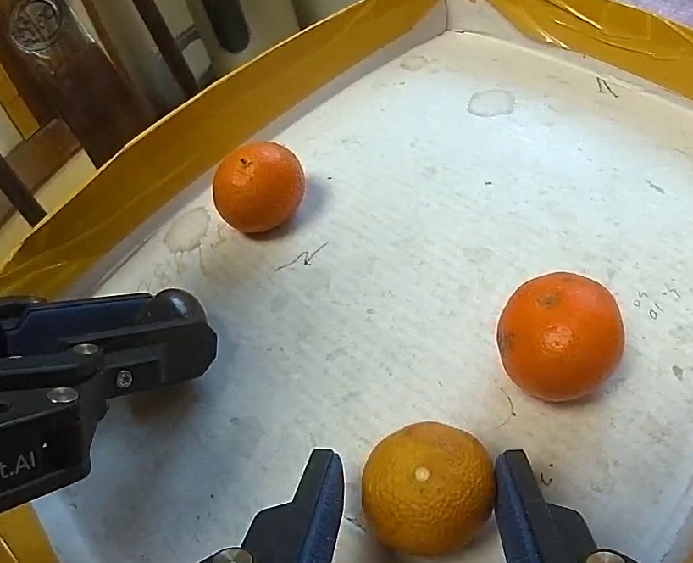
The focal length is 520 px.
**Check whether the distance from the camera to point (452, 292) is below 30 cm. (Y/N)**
Y

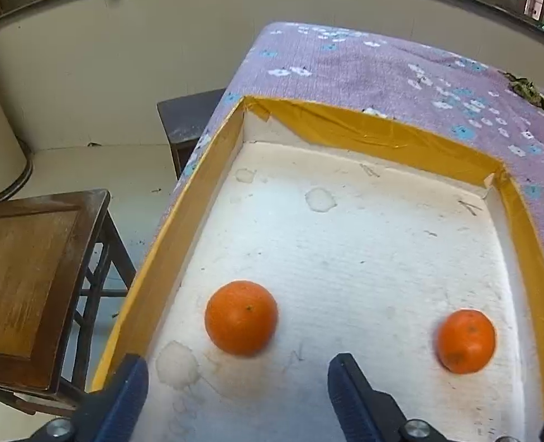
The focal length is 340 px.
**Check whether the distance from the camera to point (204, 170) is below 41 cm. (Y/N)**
Y

